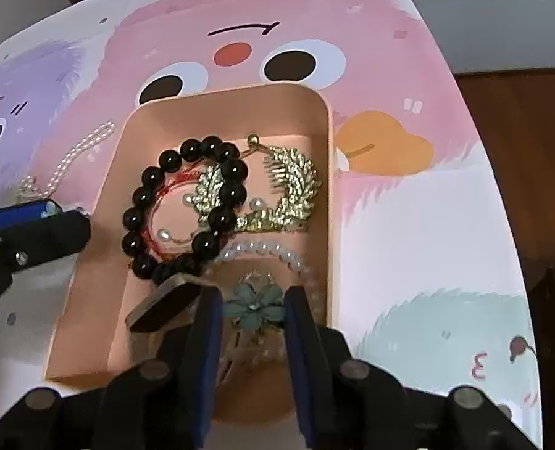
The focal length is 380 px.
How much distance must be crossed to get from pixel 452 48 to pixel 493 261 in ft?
3.525

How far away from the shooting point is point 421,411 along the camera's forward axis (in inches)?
2.77

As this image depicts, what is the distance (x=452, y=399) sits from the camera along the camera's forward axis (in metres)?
0.069

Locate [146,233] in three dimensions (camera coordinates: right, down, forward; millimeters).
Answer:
(-78, 6, 217)

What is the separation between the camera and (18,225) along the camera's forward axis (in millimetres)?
121

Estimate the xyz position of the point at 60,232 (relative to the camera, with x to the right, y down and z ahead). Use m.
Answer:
(-0.088, 0.004, 0.137)

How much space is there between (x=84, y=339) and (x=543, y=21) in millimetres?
1346

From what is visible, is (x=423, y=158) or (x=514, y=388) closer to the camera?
(x=514, y=388)

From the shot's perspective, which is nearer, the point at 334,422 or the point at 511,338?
the point at 334,422

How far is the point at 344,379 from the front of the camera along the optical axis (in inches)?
3.09

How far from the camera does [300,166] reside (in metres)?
0.220

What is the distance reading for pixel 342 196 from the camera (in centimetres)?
21.5

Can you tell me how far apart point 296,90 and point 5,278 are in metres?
0.174

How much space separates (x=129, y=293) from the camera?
212mm

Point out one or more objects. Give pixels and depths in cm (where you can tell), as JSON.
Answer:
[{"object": "teal flower brooch", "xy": [254, 309], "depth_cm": 12.4}, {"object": "black bead bracelet", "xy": [152, 179]}, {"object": "pink tray", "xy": [226, 98], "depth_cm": 21.8}]

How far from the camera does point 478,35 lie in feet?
3.051

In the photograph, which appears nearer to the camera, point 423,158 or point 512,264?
point 512,264

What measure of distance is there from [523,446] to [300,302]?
0.249ft
